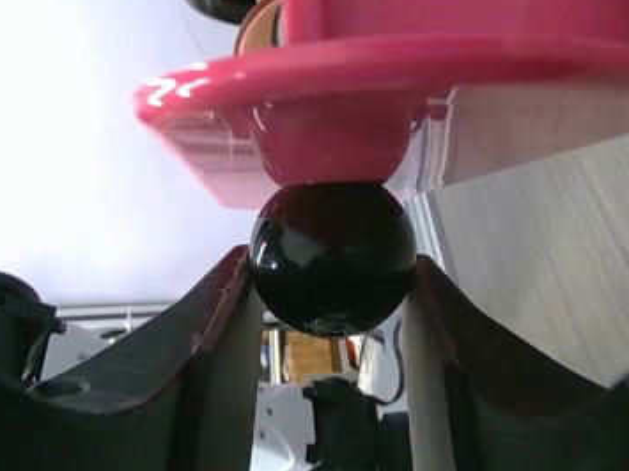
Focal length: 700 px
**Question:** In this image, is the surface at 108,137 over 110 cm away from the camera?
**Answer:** No.

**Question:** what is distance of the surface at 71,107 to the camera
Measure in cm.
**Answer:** Approx. 64.6 cm.

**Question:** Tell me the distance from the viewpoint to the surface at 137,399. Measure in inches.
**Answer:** Approx. 2.7 in.

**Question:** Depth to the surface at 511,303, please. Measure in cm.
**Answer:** Approx. 46.2 cm.

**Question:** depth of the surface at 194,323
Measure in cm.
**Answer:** Approx. 9.9 cm.

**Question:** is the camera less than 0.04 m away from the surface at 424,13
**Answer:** No.

